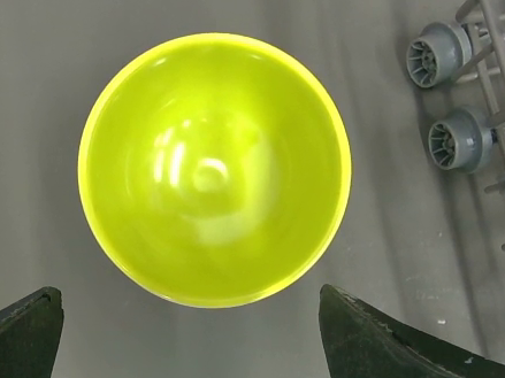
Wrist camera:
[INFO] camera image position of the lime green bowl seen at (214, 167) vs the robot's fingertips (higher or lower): higher
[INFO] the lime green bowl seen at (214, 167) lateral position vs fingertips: 13 mm right
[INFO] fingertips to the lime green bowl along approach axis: 95 mm
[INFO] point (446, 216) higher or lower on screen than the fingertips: higher
